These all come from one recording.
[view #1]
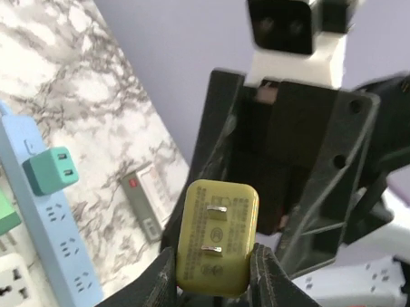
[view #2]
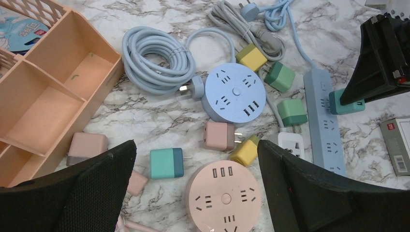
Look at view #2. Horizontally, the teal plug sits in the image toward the right.
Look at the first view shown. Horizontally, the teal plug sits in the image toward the left.
